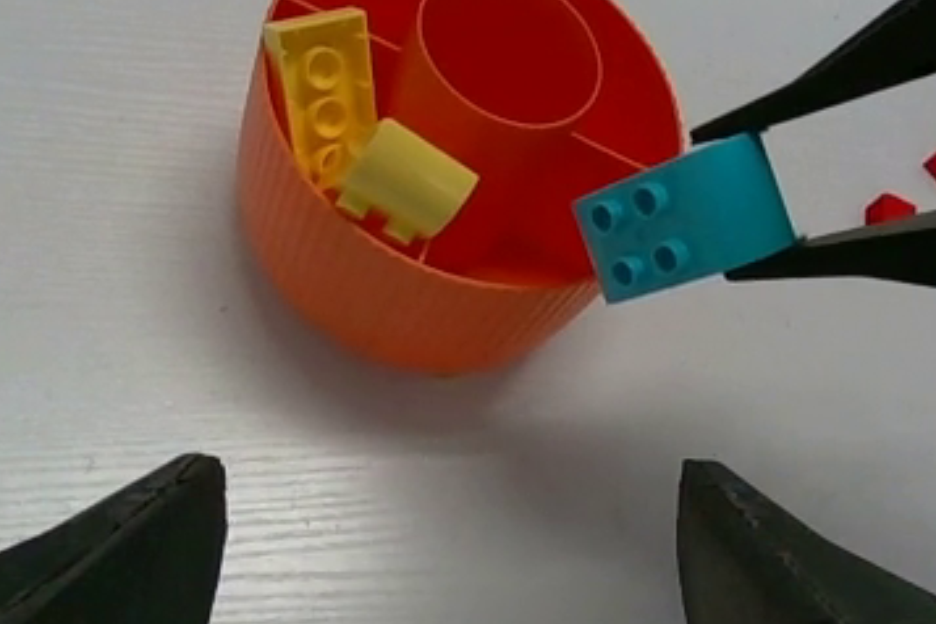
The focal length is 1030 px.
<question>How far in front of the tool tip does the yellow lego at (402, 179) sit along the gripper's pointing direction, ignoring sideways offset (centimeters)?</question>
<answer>approx. 14.2 cm</answer>
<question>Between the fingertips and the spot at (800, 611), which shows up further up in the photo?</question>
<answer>the fingertips</answer>
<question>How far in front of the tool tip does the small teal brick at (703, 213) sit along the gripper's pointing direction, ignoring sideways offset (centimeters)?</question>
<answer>approx. 11.6 cm</answer>
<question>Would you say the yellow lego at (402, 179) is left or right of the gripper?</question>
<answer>left</answer>
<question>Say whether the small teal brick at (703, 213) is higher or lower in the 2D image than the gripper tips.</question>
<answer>higher</answer>
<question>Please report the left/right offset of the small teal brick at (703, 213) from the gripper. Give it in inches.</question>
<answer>right by 2.4 in</answer>
